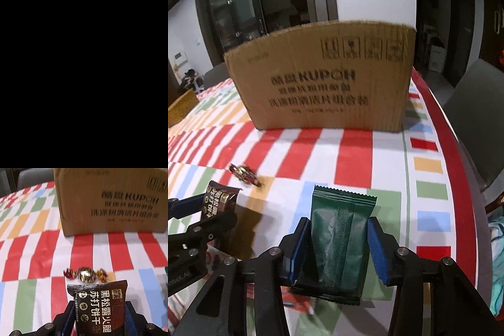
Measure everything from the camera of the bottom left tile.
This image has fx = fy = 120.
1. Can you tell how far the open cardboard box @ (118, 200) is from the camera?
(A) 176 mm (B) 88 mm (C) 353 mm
(A)
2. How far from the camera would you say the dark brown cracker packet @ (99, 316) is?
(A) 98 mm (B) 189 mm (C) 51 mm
(A)
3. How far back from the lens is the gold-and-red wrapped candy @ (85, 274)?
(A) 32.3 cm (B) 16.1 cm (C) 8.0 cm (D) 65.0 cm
(B)
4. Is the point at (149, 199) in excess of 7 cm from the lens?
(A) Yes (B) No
(A)
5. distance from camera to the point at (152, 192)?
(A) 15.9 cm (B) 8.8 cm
(A)
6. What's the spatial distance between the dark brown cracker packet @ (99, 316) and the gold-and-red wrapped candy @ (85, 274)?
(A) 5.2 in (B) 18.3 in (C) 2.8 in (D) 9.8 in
(C)
